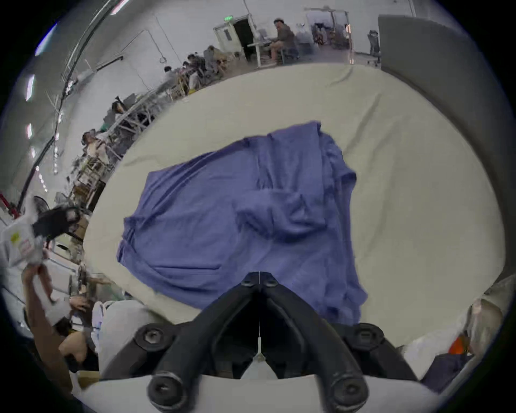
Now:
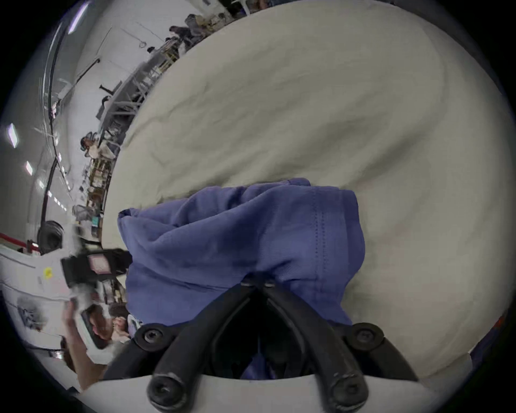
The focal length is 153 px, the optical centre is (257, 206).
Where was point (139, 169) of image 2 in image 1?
[139, 191]
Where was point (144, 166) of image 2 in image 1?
[143, 190]
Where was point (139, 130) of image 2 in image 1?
[142, 157]
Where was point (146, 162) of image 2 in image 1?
[146, 188]
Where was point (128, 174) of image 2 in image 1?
[127, 190]
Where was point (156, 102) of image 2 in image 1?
[160, 139]
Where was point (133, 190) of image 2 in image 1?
[131, 204]
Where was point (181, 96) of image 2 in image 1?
[177, 148]
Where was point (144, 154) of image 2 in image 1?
[144, 181]
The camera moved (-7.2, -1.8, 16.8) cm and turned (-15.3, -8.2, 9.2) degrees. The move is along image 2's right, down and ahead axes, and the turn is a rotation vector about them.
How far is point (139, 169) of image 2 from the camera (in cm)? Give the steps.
In image 1: (139, 191)
Lens distortion: too large to triangulate
Estimated depth ≈ 29.9 cm
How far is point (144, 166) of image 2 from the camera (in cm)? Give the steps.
In image 1: (143, 190)
Lens distortion: too large to triangulate
Estimated depth ≈ 28.2 cm
